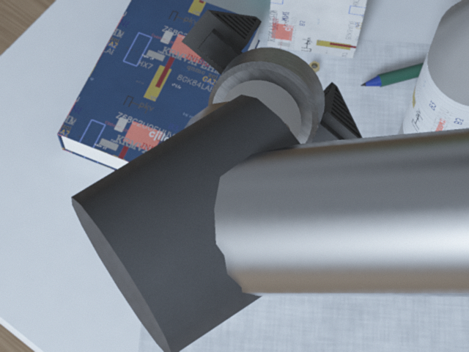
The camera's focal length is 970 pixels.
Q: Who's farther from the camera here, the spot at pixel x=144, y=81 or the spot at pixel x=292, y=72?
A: spot at pixel x=144, y=81
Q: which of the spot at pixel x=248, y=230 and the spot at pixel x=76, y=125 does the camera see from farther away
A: spot at pixel x=76, y=125
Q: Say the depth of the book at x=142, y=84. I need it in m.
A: 0.875
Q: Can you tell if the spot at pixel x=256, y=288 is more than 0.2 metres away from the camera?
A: Yes
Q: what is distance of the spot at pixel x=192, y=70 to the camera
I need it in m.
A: 0.882
